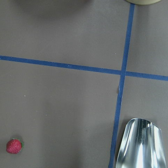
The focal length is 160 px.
* **camera depth of the strawberry located at (14, 145):** 34.2 cm
* **distance camera to the spot at pixel (81, 47):** 36.7 cm
* **lens-to-spot at pixel (119, 158) distance:** 34.4 cm
* **measured depth of the spot at pixel (6, 47):** 37.5 cm
